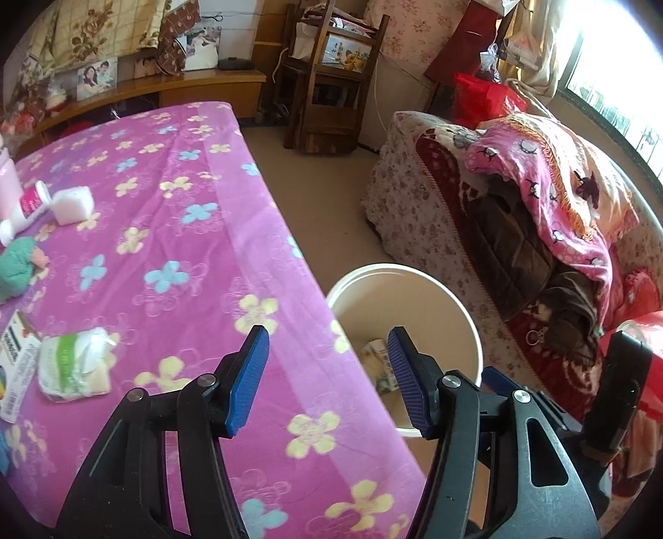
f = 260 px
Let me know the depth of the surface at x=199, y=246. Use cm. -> approx. 23.5 cm
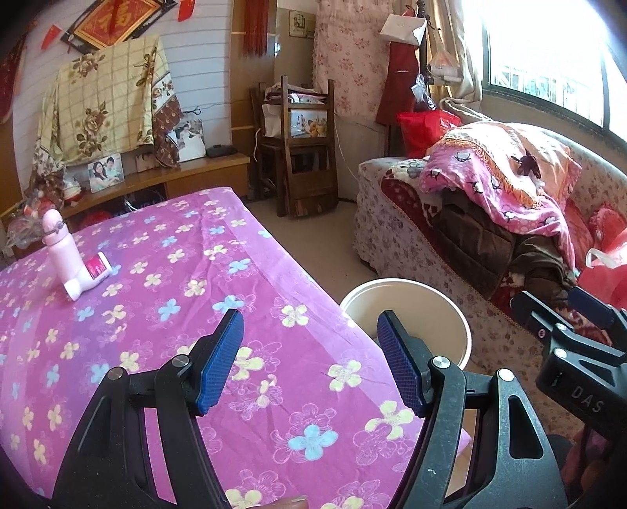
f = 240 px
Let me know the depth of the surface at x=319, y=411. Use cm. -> approx. 20.3 cm
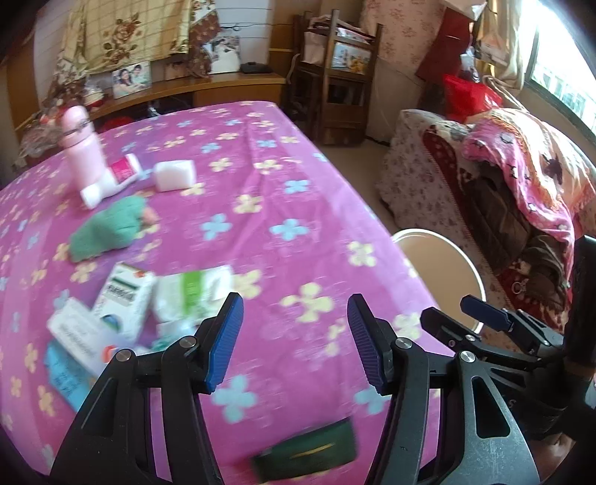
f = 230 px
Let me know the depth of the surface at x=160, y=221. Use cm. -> approx. 27.2 cm
